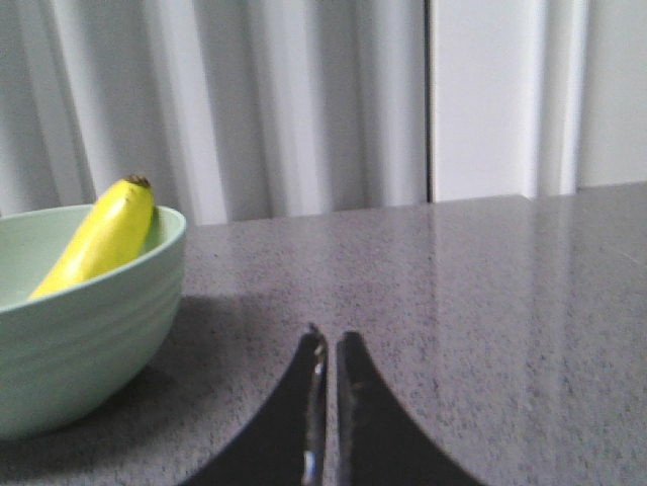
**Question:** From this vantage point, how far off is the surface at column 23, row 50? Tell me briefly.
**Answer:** Close to 62.3 cm.

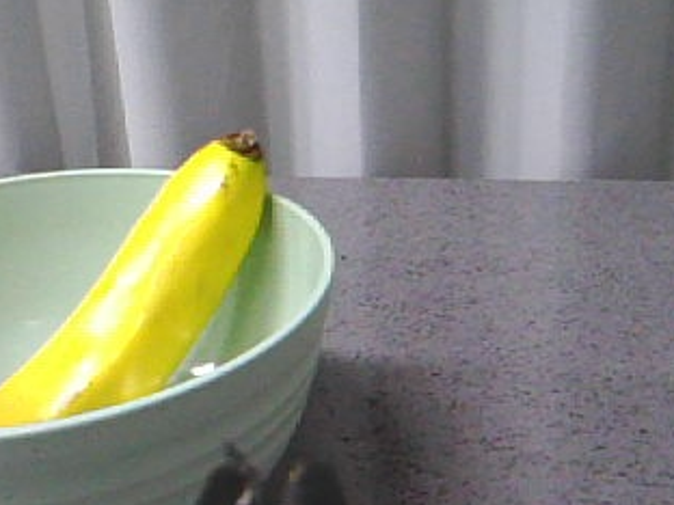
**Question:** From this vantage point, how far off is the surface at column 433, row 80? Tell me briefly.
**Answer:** Close to 69.6 cm.

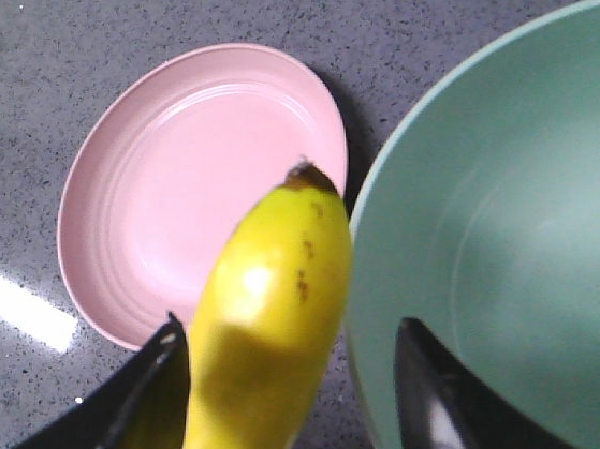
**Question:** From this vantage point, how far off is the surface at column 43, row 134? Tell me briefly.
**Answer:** Close to 41.4 cm.

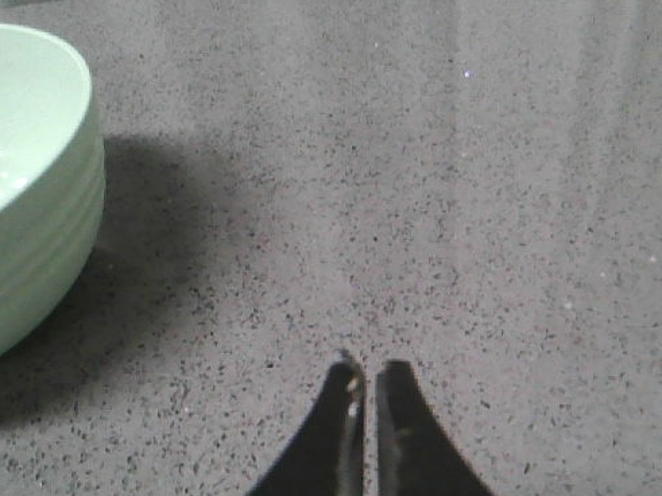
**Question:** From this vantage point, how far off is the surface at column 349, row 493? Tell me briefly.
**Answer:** Close to 7.9 cm.

